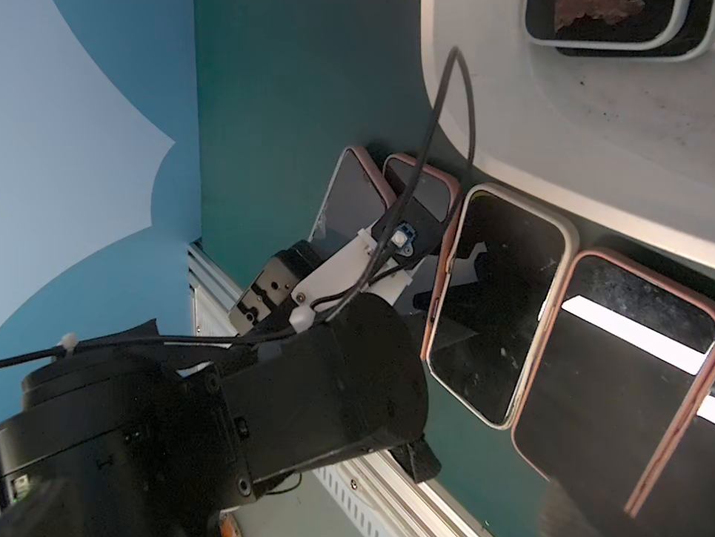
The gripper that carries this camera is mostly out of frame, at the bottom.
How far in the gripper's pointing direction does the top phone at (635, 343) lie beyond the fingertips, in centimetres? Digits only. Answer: 15.2
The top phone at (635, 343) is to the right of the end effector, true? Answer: yes
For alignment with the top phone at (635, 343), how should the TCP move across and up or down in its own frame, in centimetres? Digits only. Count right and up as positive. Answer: 17.3, -7.3
